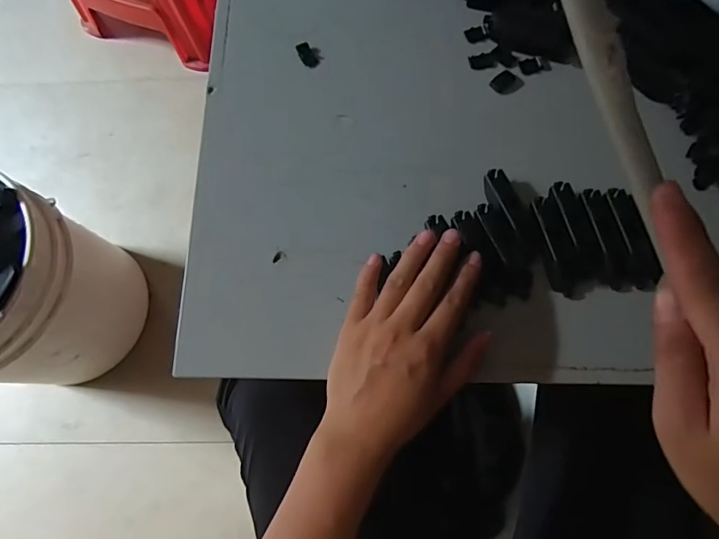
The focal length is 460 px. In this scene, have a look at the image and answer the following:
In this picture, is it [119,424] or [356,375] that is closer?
[356,375]

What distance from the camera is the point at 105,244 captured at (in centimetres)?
85.9

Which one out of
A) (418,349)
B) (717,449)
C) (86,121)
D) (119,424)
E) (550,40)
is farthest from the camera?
(86,121)

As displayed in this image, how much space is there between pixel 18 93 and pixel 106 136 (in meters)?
0.225

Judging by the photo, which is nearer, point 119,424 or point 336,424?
point 336,424

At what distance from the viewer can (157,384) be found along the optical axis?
2.886ft

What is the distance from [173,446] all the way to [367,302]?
2.360 ft

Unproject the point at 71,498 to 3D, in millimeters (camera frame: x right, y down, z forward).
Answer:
(-512, 407, 811)

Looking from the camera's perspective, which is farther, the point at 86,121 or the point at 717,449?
the point at 86,121

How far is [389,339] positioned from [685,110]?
310 millimetres

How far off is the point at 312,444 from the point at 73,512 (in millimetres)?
757

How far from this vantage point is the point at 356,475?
28.8 cm

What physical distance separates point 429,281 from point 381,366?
2.50 inches

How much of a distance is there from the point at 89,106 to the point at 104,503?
824 mm

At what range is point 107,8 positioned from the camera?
40.08 inches

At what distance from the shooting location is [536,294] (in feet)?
1.112

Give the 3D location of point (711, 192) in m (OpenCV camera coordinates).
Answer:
(0.277, -0.061, 0.359)

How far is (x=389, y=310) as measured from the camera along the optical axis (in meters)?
0.302

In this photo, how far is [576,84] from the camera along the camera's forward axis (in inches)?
15.14

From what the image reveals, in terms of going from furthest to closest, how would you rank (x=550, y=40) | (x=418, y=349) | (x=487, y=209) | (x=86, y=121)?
(x=86, y=121) → (x=550, y=40) → (x=487, y=209) → (x=418, y=349)

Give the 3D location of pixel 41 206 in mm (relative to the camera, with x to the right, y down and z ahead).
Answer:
(-451, -90, 647)

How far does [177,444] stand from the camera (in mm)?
856

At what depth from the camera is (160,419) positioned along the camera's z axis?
0.874 m
